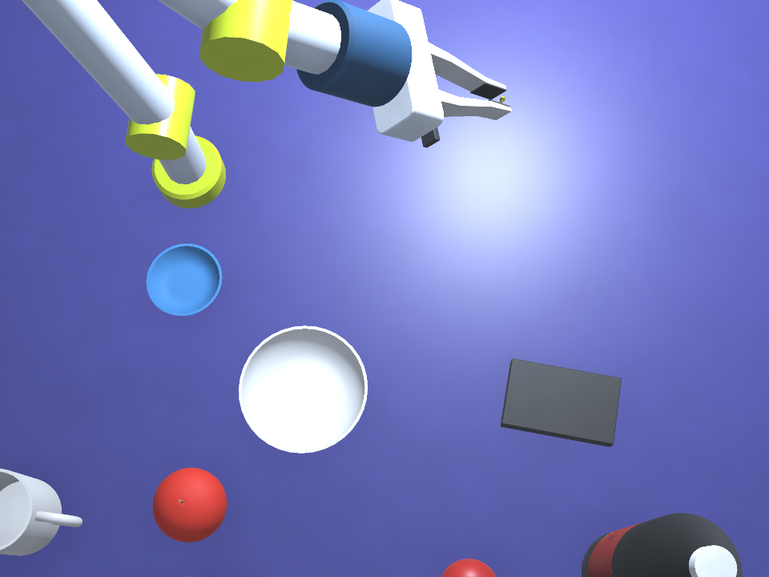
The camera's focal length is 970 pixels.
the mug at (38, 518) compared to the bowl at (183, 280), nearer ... the mug
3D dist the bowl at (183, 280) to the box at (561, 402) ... 44.1 centimetres
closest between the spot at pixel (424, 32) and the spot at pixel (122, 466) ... the spot at pixel (424, 32)
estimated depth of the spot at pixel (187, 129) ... 98.3 centimetres
